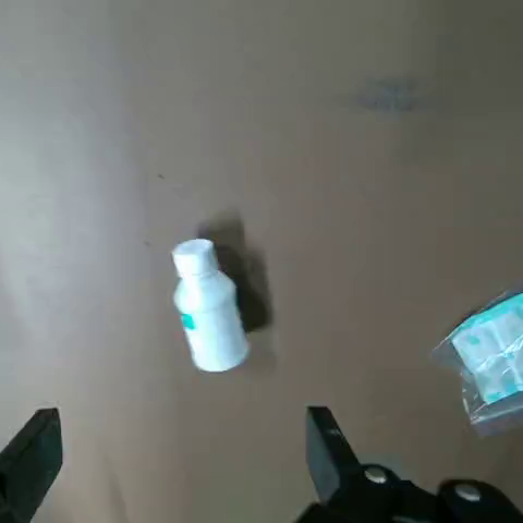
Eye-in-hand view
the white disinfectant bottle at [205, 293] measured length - 107 mm.
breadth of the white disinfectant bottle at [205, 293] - 46 mm.
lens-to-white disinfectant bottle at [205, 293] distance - 318 mm.
